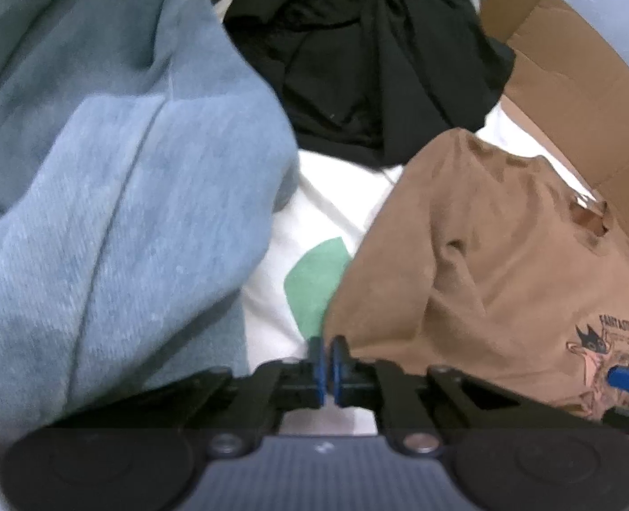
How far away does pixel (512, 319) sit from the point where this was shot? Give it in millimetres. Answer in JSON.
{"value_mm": 214}
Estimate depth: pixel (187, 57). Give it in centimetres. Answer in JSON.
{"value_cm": 17.7}
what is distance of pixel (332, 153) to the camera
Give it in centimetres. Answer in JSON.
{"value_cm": 20.7}
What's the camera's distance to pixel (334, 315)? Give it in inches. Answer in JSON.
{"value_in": 6.1}
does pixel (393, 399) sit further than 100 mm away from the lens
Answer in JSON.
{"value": false}
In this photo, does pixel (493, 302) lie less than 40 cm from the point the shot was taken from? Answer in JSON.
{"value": true}
